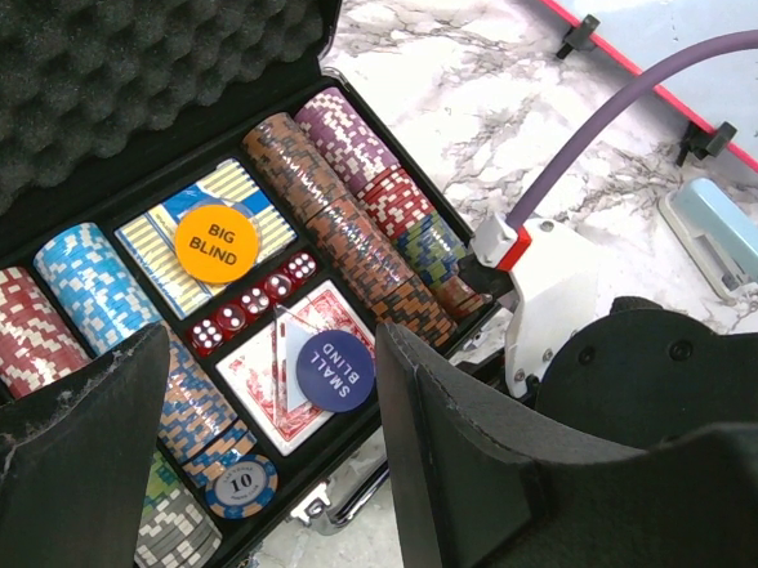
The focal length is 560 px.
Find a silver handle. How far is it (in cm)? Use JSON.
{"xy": [321, 517], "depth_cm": 32.7}
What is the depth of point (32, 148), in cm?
27.9
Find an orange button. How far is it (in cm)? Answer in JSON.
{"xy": [214, 233], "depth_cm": 32.7}
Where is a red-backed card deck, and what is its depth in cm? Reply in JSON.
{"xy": [257, 369], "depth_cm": 32.3}
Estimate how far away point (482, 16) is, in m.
0.51
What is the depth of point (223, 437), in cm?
28.5
